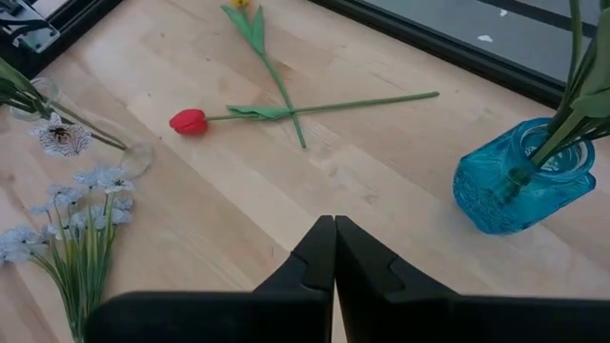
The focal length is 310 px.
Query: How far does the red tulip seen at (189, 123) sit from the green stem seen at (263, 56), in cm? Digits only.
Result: 14.3
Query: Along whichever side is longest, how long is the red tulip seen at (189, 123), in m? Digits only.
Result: 0.051
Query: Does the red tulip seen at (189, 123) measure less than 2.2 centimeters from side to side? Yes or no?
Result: no
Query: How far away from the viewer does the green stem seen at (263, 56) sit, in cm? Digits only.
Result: 44.0
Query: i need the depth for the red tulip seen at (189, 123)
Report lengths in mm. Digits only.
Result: 395
